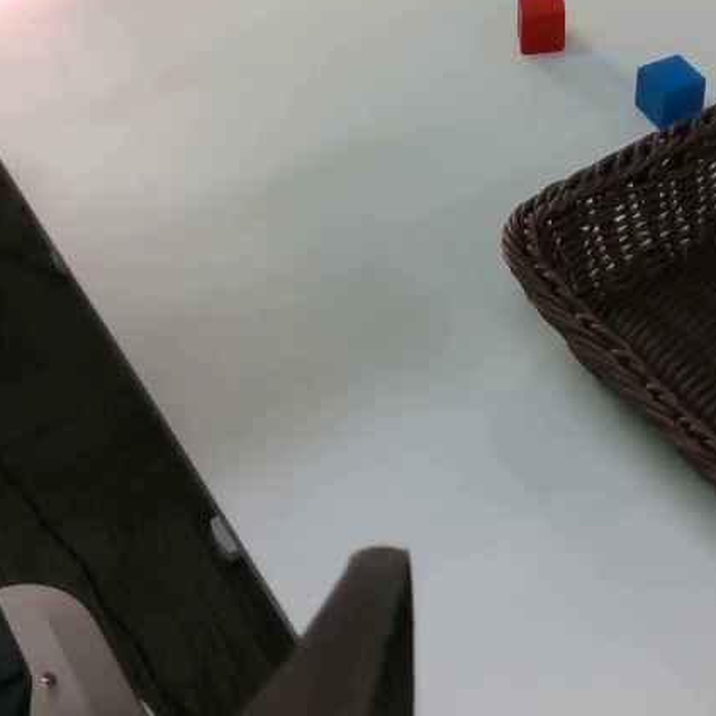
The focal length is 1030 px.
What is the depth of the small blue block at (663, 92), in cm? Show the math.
Real span ≈ 4.2 cm
Opposite edges: (637, 103), (703, 76)
Apparent span = √((703 − 637)² + (103 − 76)²) = 71 px
Distance from the camera = focal length × real span / apparent span = 1030 × 4.2 / 71 = 60.9 cm
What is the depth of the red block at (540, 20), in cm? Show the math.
Real span ≈ 2.9 cm
Opposite edges: (518, 20), (564, 20)
Apparent span = 564 − 518 = 46 px
Distance from the camera = focal length × real span / apparent span = 1030 × 2.9 / 46 = 64.9 cm
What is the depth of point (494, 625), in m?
0.412
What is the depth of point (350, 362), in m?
0.507
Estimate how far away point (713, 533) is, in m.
0.436
